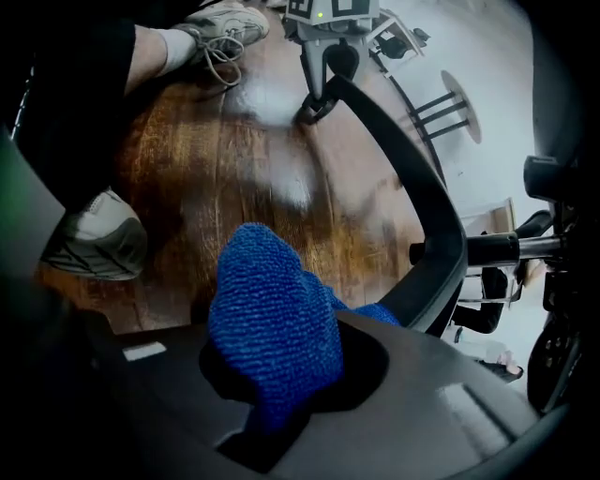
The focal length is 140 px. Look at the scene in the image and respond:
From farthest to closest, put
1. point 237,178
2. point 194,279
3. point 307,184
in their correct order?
point 307,184, point 237,178, point 194,279

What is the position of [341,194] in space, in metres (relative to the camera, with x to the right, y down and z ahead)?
(0.076, -0.074, 0.238)

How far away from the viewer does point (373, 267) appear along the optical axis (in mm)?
267

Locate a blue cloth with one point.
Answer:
(273,314)

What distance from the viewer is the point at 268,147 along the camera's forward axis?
175 millimetres

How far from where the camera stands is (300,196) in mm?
193

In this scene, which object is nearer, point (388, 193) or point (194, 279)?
point (194, 279)

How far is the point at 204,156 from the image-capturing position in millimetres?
131

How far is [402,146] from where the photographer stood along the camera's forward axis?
0.14m

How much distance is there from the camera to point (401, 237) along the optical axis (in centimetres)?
35.8

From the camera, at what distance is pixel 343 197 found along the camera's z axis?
0.24 meters

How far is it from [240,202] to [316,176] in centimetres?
12.5

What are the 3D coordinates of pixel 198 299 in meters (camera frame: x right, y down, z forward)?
(-0.100, 0.063, 0.117)

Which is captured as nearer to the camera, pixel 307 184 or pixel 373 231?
pixel 307 184

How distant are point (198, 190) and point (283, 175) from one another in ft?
0.35

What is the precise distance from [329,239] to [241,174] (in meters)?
0.15

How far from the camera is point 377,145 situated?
0.36m

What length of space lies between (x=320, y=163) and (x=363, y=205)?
123 millimetres
